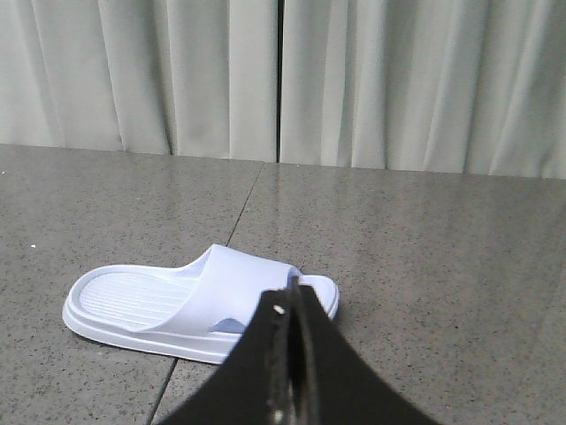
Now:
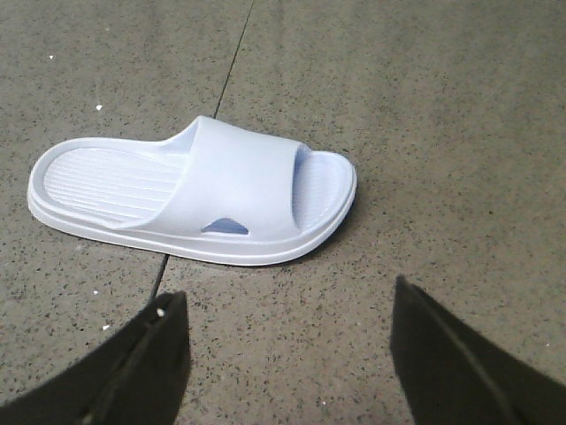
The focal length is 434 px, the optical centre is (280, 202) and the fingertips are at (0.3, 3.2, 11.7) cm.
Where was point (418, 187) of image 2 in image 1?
[393, 308]
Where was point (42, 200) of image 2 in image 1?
[77, 309]
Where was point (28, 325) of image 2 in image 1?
[49, 414]
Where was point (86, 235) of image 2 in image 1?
[108, 340]
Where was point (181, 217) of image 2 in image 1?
[193, 316]
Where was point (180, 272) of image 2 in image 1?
[187, 372]
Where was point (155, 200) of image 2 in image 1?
[170, 310]
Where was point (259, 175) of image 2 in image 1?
[259, 285]
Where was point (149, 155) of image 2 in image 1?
[167, 279]
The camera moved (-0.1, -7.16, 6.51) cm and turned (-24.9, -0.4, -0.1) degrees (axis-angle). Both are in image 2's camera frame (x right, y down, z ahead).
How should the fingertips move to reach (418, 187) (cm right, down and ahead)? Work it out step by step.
Same point in image 1: (393, 308)
Lens distortion: small
Corrected for the turn = (393, 308) rotated by (24.9, 0.4, 0.1) degrees = (395, 116)
Parallax in y = 116 − 187 = -71 px
Pixels from centre = 116 − 202 = -86 px
Depth = (focal length × move down − pixels from centre × move ahead) / parallax = (434 × (-7.16) − (-86) × 6.51) / (-71) = (-3107.44 − (-559.86)) / (-71) = -2547.58 / (-71) = 35.9 cm
Right of the camera = (x − centre x) × depth / focal length = (418 − 280) × 35.9 / 434 = 11.4 cm
Down from the camera = (y − centre y) × depth / focal length = (187 − 202) × 35.9 / 434 = -1.2 cm
Offset = (right, down, depth) − fingertips = (11.4, -1.2, 35.9) − (0.3, 3.2, 11.7) = (11.1, -4.4, 24.2) cm
Between the fingers? no
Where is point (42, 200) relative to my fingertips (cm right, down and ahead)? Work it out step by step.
Same point in image 1: (77, 309)
Lens distortion: small
Corrected for the turn = (77, 309) rotated by (24.9, 0.4, 0.1) degrees = (83, 117)
Parallax in y = 117 − 200 = -83 px
Pixels from centre = 117 − 202 = -85 px
Depth = (focal length × move down − pixels from centre × move ahead) / parallax = (434 × (-7.16) − (-85) × 6.51) / (-83) = (-3107.44 − (-553.35)) / (-83) = -2554.09 / (-83) = 30.8 cm
Right of the camera ≈ -16.7 cm
Down from the camera ≈ -0.1 cm
Offset = (right, down, depth) − fingertips = (-16.7, -0.1, 30.8) − (0.3, 3.2, 11.7) = (-17.0, -3.3, 19.1) cm
Between the fingers? no
